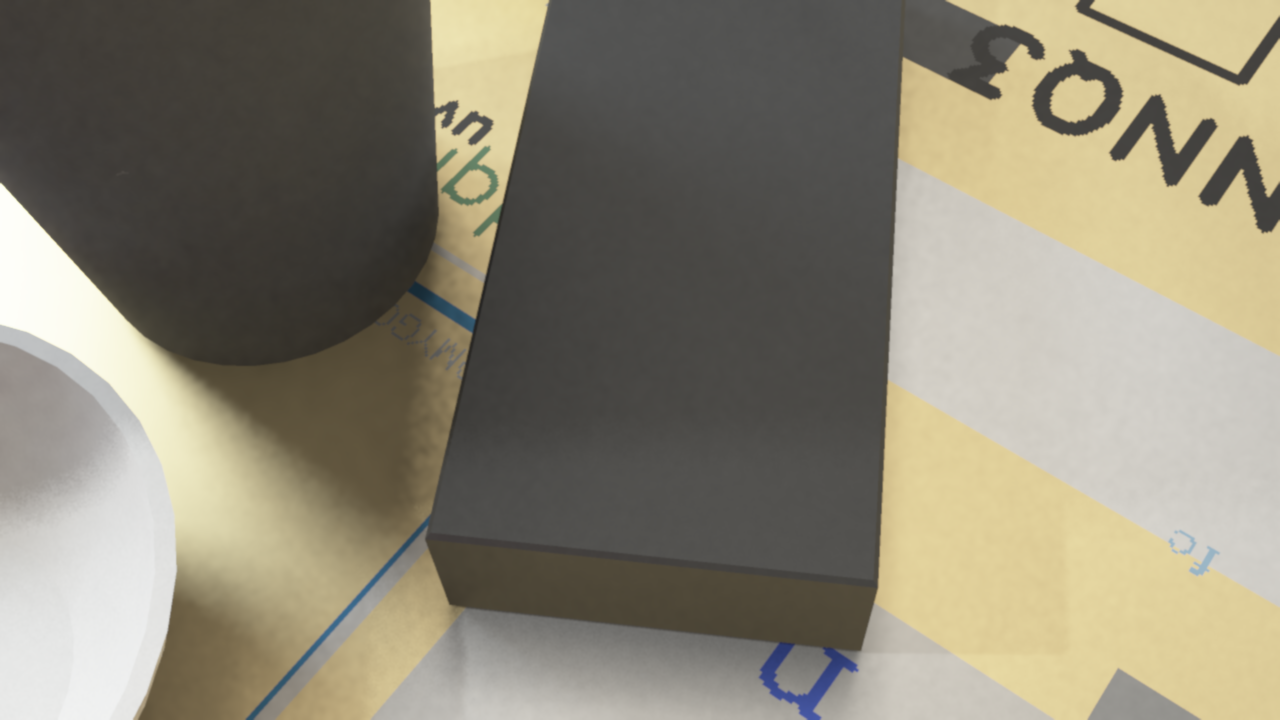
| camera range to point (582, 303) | 22.9 cm |
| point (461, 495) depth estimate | 21.1 cm |
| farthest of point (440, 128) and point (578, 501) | Point (440, 128) |
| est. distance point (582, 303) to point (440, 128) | 7.3 cm |
